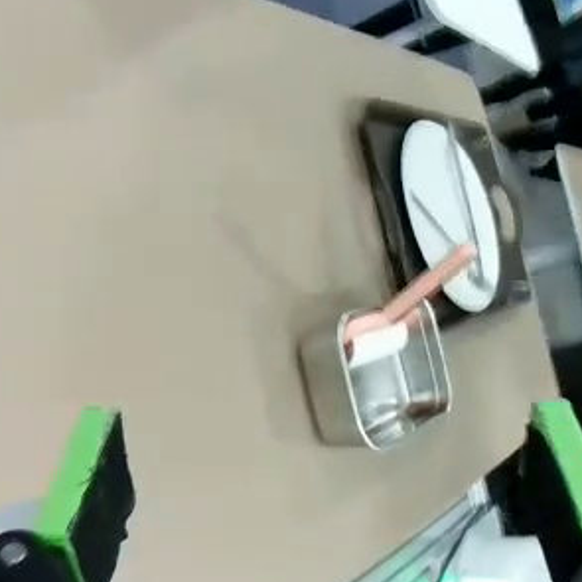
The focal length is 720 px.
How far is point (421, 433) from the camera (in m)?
0.77
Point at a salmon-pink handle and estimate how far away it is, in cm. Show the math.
Position in the image: (425, 287)
Edges: (386, 317), (474, 247)
Size in pixels = √((474 − 386)² + (317 − 247)²) = 112 px
Real size ≈ 10.5 cm
Distance from the camera = focal length × real size / size in pixels = 720 × 10.5 / 112 = 67.5 cm
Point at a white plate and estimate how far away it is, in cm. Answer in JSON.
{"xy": [429, 178], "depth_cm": 92.7}
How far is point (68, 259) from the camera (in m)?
0.47
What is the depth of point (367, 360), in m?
0.67
